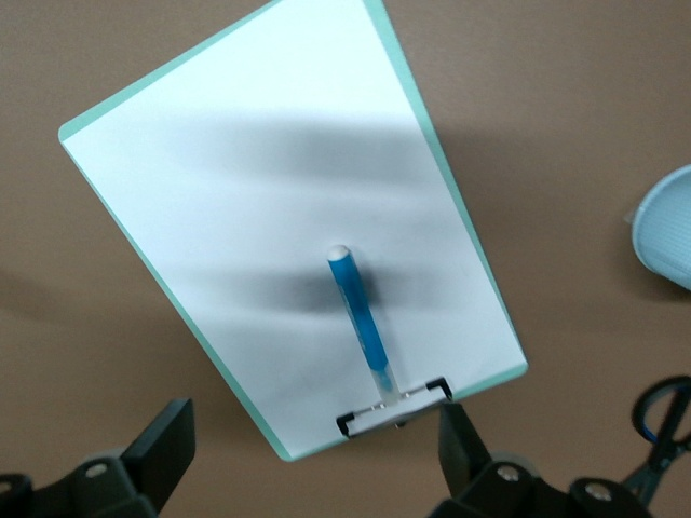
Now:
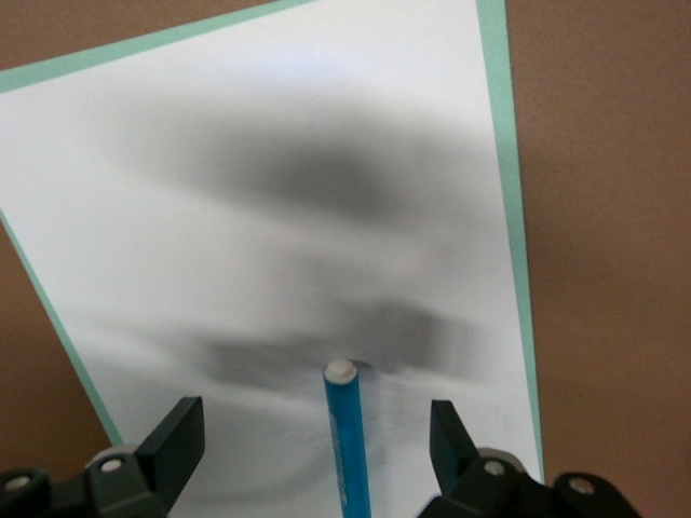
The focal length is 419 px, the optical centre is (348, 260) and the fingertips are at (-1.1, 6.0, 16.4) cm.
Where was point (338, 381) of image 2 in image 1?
[336, 258]
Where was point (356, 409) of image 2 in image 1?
[354, 275]
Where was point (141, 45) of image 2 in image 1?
[158, 75]
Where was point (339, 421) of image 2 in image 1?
[344, 287]
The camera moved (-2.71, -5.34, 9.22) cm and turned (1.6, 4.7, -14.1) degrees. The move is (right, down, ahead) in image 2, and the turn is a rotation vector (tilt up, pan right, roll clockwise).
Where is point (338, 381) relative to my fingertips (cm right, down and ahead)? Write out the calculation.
In image 1: (336, 258)
Lens distortion: small
Without the rotation = (336, 258) rotated by (-1.6, -4.7, 14.1) degrees = (301, 263)
Parallax in y = 263 - 381 = -118 px
Pixels from centre = 263 - 260 = 3 px
Depth = (focal length × move down - pixels from centre × move ahead) / parallax = (419 × (-5.34) - 3 × 9.22) / (-118) = (-2237.46 - 27.66) / (-118) = -2265.12 / (-118) = 19.2 cm
Right of the camera = (x - centre x) × depth / focal length = (338 - 348) × 19.2 / 419 = -0.5 cm
Down from the camera = (y - centre y) × depth / focal length = (381 - 260) × 19.2 / 419 = 5.5 cm
From the fingertips = (right, down, depth) - fingertips = (-0.5, 5.5, 19.2) - (-1.1, 6.0, 16.4) = (0.6, -0.5, 2.8) cm
Between the fingers? no
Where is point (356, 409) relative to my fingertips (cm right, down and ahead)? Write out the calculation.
In image 1: (354, 275)
Lens distortion: small
Without the rotation = (354, 275) rotated by (-1.6, -4.7, 14.1) degrees = (315, 283)
Parallax in y = 283 - 409 = -126 px
Pixels from centre = 283 - 260 = 23 px
Depth = (focal length × move down - pixels from centre × move ahead) / parallax = (419 × (-5.34) - 23 × 9.22) / (-126) = (-2237.46 - 212.06) / (-126) = -2449.52 / (-126) = 19.4 cm
Right of the camera = (x - centre x) × depth / focal length = (356 - 348) × 19.4 / 419 = 0.4 cm
Down from the camera = (y - centre y) × depth / focal length = (409 - 260) × 19.4 / 419 = 6.9 cm
From the fingertips = (right, down, depth) - fingertips = (0.4, 6.9, 19.4) - (-1.1, 6.0, 16.4) = (1.5, 0.9, 3.0) cm
Between the fingers? no
